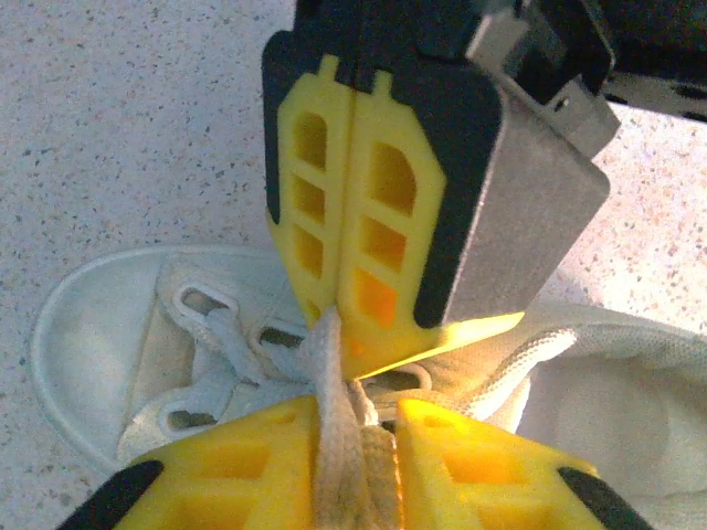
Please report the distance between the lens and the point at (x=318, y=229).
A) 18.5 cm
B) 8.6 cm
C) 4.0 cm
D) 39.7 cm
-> B
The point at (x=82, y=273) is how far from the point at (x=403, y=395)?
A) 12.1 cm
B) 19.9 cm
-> A
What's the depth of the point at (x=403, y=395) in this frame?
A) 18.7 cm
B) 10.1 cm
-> B
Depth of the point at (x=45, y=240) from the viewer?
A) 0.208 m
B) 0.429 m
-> A
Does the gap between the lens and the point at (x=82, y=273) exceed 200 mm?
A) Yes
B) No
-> B
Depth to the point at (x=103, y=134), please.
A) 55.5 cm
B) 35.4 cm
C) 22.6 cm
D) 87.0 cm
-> C
